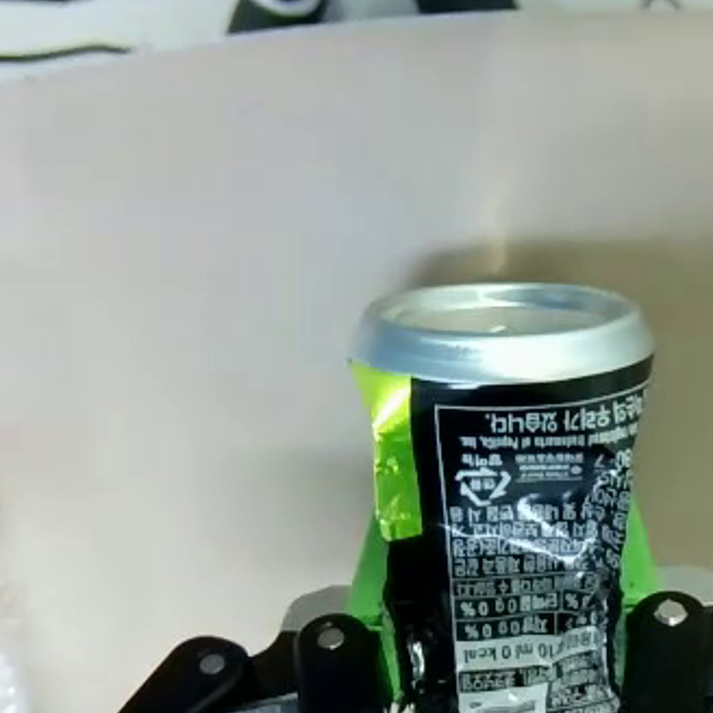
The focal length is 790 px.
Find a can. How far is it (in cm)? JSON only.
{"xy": [505, 390], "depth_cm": 10.8}
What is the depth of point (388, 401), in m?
0.112
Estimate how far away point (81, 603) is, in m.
0.196
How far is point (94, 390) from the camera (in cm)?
17.7
